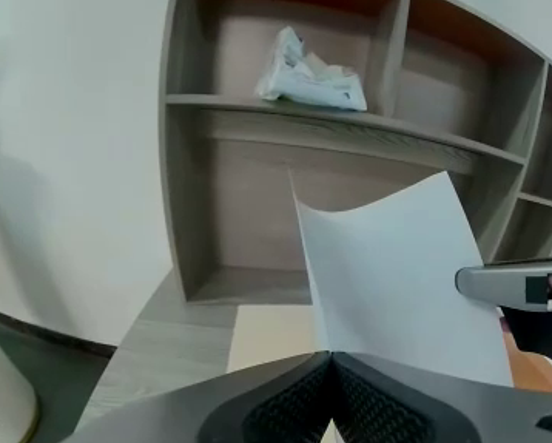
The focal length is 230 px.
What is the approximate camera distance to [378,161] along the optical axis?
0.434 metres

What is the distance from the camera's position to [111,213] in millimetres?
509

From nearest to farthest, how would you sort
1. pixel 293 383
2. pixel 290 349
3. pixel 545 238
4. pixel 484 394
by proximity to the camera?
1. pixel 484 394
2. pixel 293 383
3. pixel 290 349
4. pixel 545 238

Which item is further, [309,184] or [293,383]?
[309,184]

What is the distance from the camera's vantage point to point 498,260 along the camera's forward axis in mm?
484

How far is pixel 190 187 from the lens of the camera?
0.420m

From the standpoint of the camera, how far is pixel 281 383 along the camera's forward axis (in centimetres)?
7.2

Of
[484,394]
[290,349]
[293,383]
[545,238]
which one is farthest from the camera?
[545,238]

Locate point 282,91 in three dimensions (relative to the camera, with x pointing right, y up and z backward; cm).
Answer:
(0.3, 14.6, -24.8)

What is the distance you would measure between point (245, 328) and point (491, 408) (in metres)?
0.365

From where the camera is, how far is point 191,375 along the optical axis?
281 mm

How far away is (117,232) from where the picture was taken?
52.6 centimetres

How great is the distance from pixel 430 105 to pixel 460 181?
0.190 meters

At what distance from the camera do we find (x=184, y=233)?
0.410 meters

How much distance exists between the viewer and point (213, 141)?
1.438 ft

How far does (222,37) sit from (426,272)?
484 millimetres

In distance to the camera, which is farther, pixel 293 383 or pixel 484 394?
pixel 293 383

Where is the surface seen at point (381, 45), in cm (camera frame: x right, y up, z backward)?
(15.2, 28.4, -29.6)

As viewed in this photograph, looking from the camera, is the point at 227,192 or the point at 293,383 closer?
the point at 293,383

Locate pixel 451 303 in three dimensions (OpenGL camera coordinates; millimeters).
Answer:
(141, -68, -149)

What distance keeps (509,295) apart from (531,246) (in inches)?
23.90

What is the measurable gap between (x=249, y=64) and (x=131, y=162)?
30.3cm

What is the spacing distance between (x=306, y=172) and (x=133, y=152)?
357mm
